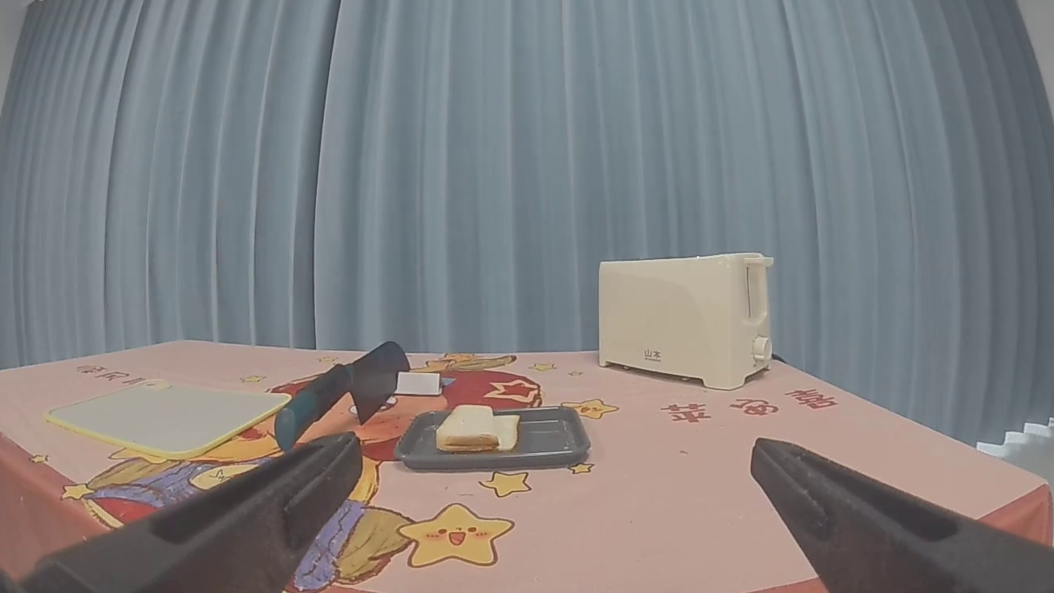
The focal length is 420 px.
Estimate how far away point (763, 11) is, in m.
1.25
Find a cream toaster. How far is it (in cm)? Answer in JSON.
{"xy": [691, 317], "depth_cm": 48.9}
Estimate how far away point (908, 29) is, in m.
1.22
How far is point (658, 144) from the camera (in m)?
1.23
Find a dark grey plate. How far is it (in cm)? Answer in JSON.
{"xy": [552, 437], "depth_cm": 34.8}
